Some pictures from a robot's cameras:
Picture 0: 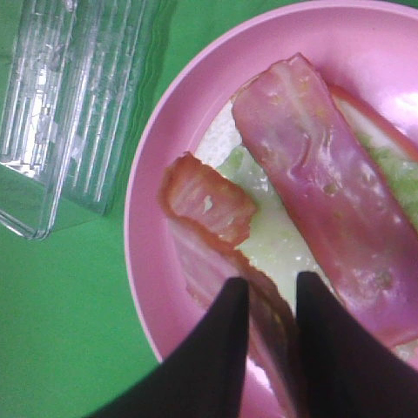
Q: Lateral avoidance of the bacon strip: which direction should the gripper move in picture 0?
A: Left
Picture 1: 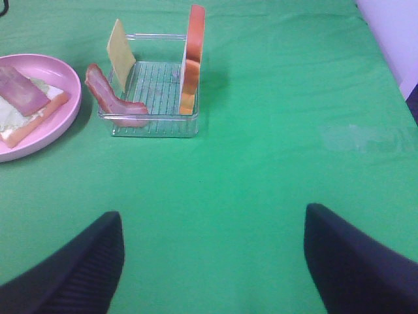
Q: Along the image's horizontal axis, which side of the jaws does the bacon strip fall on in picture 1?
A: Left
